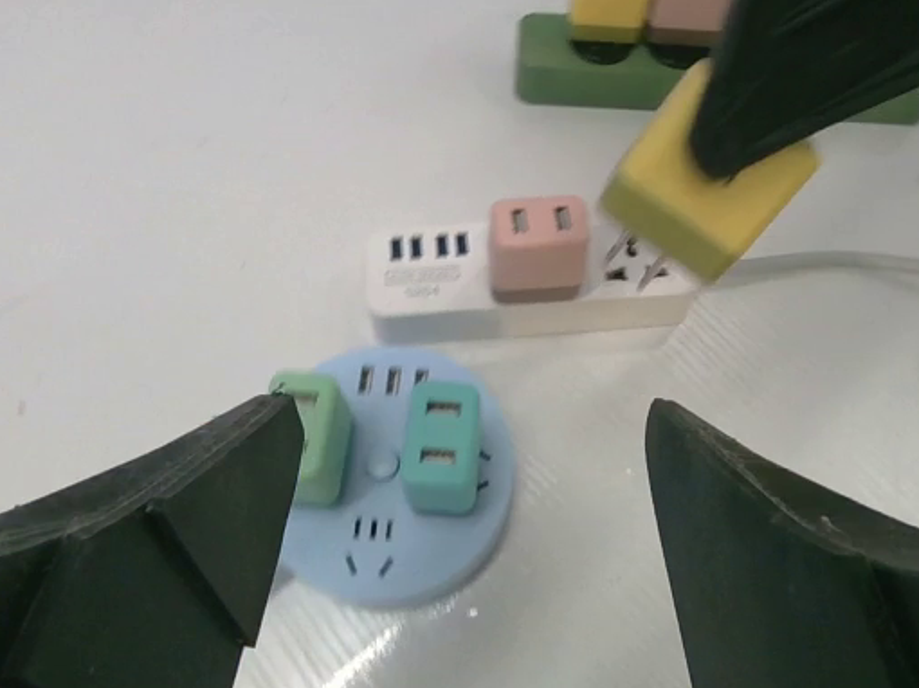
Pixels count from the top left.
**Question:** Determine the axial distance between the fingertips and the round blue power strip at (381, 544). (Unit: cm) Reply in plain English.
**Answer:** Along the gripper's pointing direction, the round blue power strip at (381, 544) lies ahead of the fingertips by 2.6 centimeters.

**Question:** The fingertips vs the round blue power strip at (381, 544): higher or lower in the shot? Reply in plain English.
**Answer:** In the shot, the fingertips appear higher than the round blue power strip at (381, 544).

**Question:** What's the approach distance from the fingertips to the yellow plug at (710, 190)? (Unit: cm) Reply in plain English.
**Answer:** The forward distance from the fingertips along the tool axis to the yellow plug at (710, 190) is 5.6 centimeters.

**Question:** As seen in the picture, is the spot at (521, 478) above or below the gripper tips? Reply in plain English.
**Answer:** The spot at (521, 478) appears below the gripper tips in the picture.

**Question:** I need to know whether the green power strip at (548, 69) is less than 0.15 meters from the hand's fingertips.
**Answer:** no

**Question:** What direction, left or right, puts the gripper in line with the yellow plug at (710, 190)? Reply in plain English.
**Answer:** From the hand's current position, the yellow plug at (710, 190) is to the right.

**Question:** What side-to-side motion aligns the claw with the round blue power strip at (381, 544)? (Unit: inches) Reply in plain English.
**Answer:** Laterally, the round blue power strip at (381, 544) lies away from the gripper tips by 1.5 inches left.

